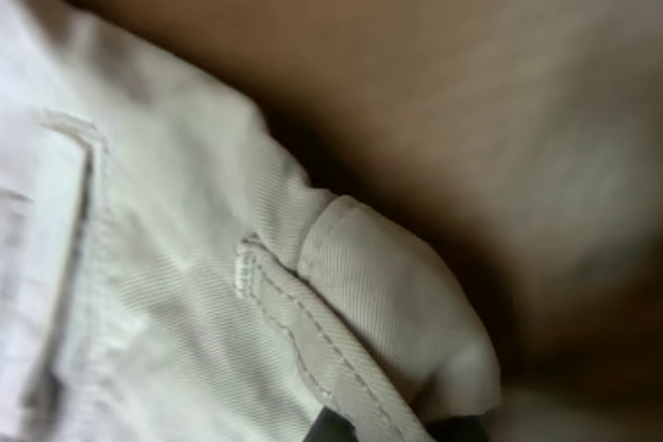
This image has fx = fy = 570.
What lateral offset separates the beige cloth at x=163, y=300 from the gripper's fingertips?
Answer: 5.6 cm left.
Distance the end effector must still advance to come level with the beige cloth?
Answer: 4.1 cm.
